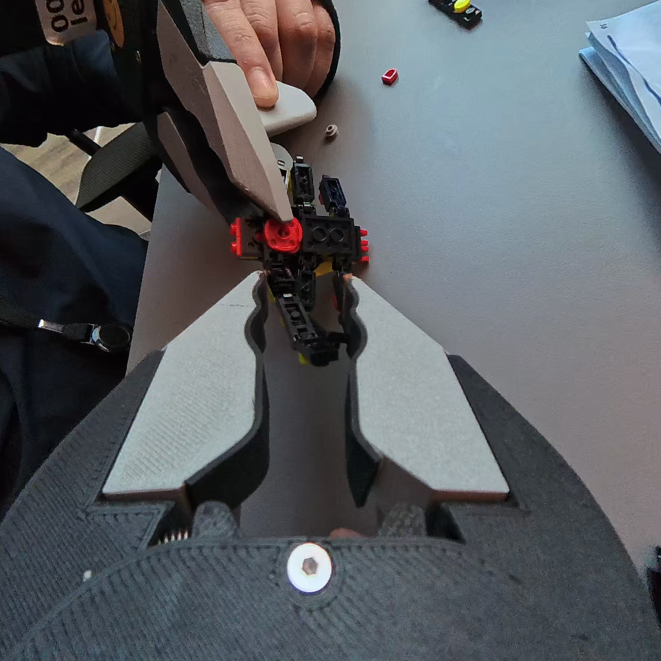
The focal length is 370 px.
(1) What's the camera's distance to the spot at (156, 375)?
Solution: 85 mm.
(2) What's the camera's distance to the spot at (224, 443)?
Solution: 71 mm.
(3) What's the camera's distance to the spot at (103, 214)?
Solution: 1480 mm.
